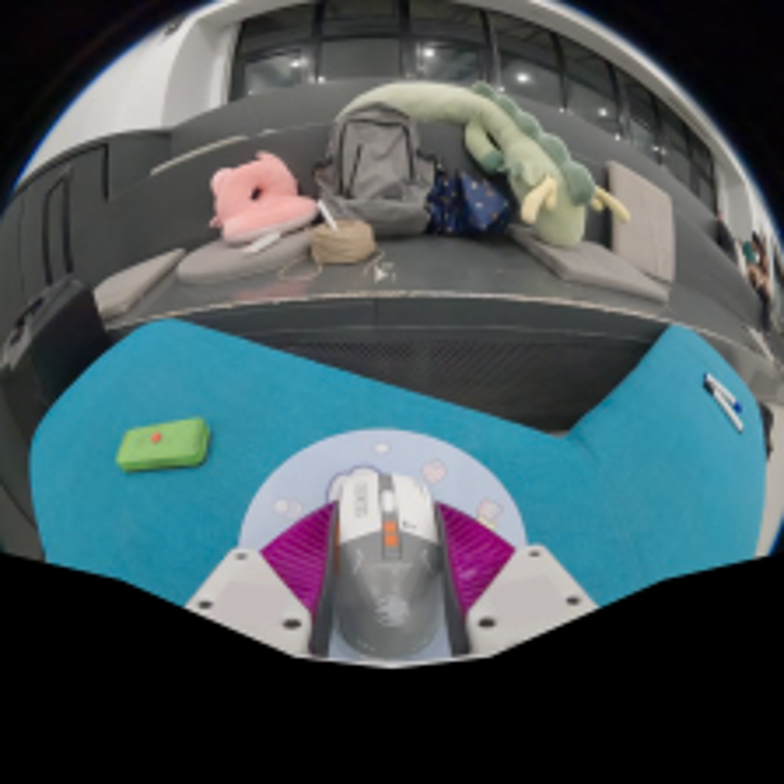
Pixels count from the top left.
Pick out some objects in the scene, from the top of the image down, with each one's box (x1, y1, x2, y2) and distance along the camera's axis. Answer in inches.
- gray backpack: [315, 105, 434, 238]; 26.6 in
- pink plush pillow: [210, 154, 318, 245]; 30.0 in
- navy blue patterned bag: [427, 168, 511, 238]; 29.5 in
- beige woven basket: [308, 220, 374, 262]; 24.0 in
- gray seat cushion: [508, 224, 668, 304]; 26.3 in
- gray seat cushion: [175, 231, 312, 284]; 23.9 in
- green case: [116, 416, 210, 472]; 8.5 in

